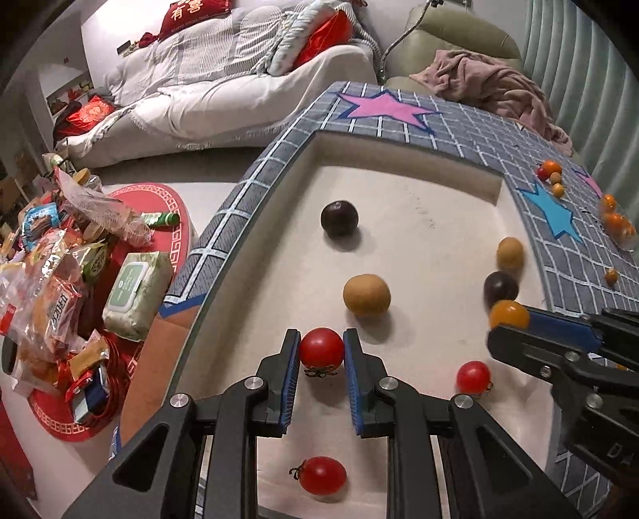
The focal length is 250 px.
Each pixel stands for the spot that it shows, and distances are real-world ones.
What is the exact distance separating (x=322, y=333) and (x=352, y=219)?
0.09 metres

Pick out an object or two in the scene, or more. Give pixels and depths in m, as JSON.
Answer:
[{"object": "shallow white tray", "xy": [399, 167], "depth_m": 0.226}, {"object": "tan round fruit", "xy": [366, 295], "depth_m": 0.128}, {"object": "red cherry tomato", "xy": [322, 347], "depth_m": 0.107}, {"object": "dark plum", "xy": [340, 218], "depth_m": 0.166}]

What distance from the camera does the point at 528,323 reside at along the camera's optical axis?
0.09m

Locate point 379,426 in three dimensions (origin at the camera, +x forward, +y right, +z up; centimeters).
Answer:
(6.4, 1.8, -4.7)

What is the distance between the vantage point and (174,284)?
0.511 ft

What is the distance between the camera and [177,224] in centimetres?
47.0

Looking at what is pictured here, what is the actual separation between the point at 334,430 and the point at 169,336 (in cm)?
11.6

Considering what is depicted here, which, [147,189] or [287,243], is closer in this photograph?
[287,243]

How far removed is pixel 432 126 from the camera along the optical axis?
320mm

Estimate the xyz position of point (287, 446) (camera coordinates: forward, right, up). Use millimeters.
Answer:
(105, -18, -91)

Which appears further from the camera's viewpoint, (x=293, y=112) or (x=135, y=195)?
(x=293, y=112)

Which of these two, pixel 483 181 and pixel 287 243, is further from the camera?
pixel 483 181

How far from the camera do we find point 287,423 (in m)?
0.07

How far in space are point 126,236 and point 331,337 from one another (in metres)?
0.52

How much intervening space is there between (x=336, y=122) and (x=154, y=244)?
0.43m

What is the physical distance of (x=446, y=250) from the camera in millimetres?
173

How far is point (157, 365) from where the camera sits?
0.407ft

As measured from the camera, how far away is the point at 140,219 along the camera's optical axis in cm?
42.9
